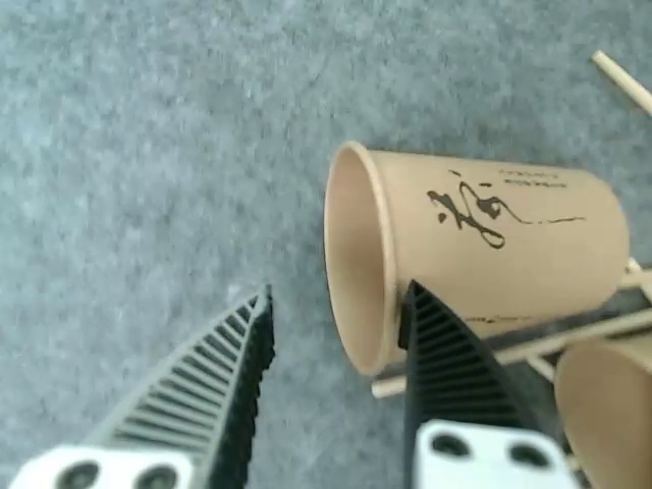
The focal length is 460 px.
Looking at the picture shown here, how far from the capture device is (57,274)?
172 mm

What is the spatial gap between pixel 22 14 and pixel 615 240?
229 millimetres

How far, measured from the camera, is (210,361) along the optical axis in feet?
0.327

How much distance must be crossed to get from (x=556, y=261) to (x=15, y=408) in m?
0.199

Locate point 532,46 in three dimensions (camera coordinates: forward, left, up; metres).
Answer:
(0.191, -0.086, 0.083)

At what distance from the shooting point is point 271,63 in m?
0.180

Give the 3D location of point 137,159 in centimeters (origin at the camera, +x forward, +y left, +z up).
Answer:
(17.5, 7.1, 3.3)

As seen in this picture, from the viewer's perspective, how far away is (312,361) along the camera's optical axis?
18.1 centimetres

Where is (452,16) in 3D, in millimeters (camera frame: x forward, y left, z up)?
(187, -52, 93)

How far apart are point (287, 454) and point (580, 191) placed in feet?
0.479

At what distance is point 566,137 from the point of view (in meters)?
0.192

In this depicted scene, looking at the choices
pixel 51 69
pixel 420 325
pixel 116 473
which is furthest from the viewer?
pixel 51 69

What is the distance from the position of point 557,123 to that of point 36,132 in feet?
0.672

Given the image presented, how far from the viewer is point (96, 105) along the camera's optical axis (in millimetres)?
174

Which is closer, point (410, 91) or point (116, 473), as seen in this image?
point (116, 473)

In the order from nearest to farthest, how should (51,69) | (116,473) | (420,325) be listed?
(116,473), (420,325), (51,69)

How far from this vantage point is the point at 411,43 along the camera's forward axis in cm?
18.6

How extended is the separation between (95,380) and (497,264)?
0.150m

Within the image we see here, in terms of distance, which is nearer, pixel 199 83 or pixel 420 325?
pixel 420 325

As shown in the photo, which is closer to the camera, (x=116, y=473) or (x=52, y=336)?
(x=116, y=473)

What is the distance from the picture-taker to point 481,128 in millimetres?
188

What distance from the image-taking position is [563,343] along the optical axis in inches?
7.39

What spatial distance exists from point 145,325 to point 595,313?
182mm
